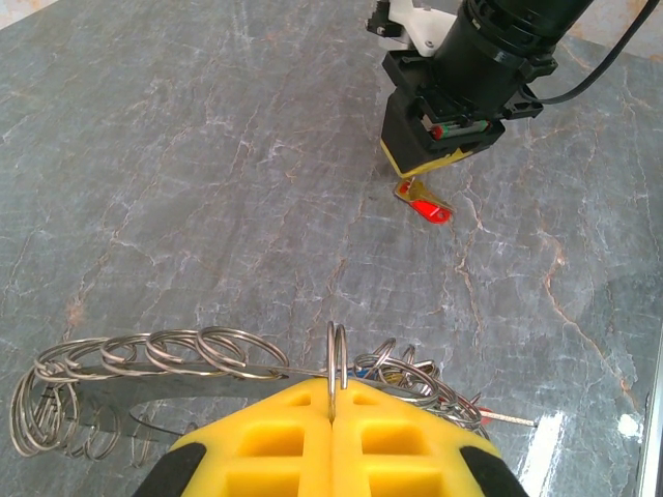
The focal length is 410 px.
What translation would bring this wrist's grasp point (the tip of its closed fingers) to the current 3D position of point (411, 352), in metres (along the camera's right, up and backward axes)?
(0.055, -0.033, -0.174)

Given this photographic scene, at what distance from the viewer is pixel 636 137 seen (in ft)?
1.297

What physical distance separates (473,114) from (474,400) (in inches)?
7.08

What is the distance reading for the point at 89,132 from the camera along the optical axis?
1.229ft

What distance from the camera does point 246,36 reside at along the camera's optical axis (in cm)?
46.6

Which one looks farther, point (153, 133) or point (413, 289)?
point (153, 133)

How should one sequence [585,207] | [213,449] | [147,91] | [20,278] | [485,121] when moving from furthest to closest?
[147,91] → [585,207] → [20,278] → [485,121] → [213,449]

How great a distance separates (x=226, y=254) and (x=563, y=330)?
0.250 metres

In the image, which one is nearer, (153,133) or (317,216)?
(317,216)

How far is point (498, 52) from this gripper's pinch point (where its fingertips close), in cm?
21.1

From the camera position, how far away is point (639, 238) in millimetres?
330

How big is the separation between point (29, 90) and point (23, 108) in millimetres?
27

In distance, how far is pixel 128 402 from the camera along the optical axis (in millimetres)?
249

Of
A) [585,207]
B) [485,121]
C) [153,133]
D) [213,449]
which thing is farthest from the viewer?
[153,133]

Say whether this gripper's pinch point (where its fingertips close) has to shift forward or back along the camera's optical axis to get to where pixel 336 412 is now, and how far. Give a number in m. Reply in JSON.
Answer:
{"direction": "back", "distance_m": 0.019}

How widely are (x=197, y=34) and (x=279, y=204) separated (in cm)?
26.9

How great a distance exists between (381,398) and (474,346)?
21.8 cm

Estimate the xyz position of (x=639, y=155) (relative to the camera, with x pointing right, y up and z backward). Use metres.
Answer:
(0.296, 0.089, -0.382)

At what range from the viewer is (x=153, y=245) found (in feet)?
1.020

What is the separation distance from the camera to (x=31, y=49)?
0.440 meters

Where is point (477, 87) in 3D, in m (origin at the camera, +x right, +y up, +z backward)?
(0.089, 0.096, -0.240)

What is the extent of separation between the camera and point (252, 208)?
33.3 centimetres

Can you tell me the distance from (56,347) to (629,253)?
42.3 centimetres

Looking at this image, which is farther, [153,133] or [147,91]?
[147,91]

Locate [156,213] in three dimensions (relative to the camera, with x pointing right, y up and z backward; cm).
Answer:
(-13.7, 2.9, -32.7)

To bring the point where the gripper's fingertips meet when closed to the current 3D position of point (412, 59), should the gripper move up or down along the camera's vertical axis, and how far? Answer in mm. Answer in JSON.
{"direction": "up", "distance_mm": 157}

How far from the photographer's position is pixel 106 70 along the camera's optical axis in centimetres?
42.4
